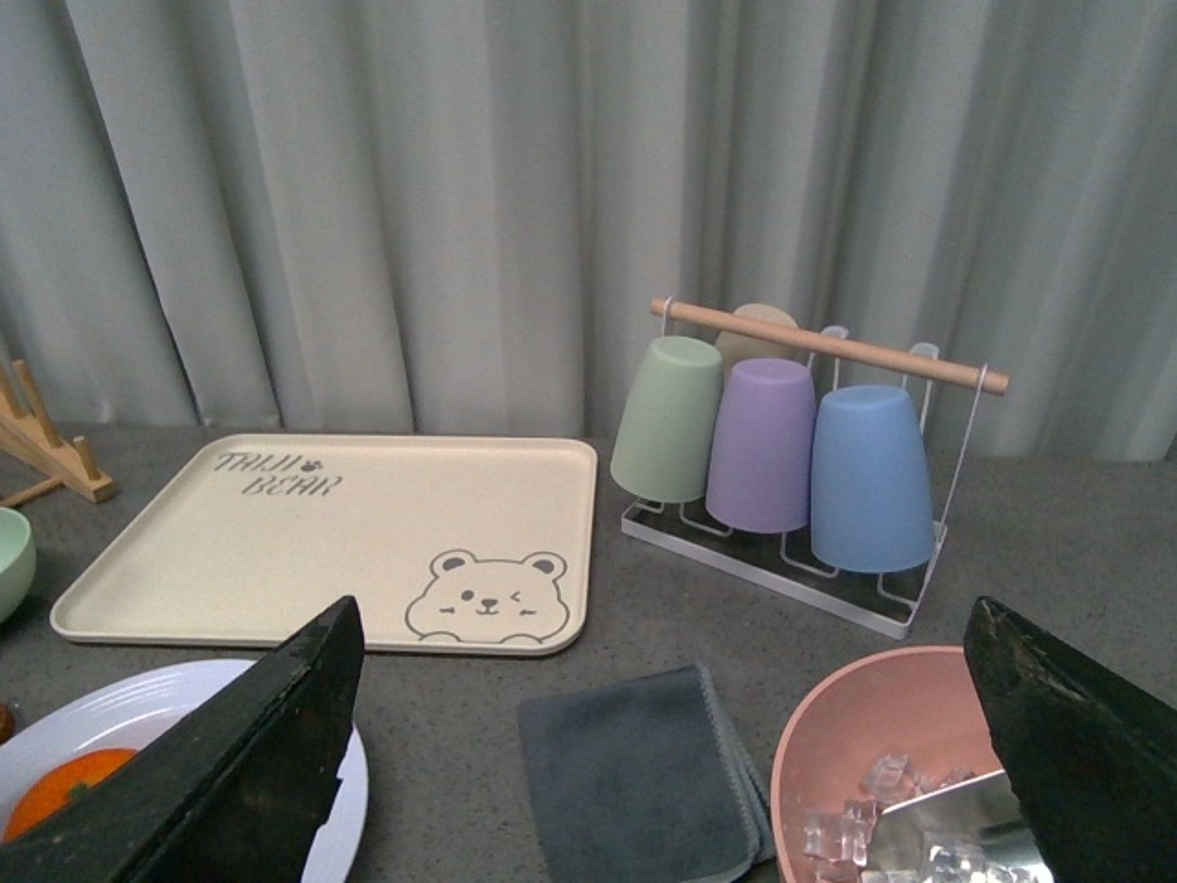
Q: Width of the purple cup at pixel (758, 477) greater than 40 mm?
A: Yep.
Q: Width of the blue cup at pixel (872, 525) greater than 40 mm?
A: Yep.
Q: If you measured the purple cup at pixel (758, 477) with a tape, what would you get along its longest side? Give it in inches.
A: 5 in.
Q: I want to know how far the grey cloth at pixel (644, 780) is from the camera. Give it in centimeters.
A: 40 cm.
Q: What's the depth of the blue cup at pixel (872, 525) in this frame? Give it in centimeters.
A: 46 cm.
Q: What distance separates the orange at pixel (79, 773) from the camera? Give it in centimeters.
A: 40 cm.
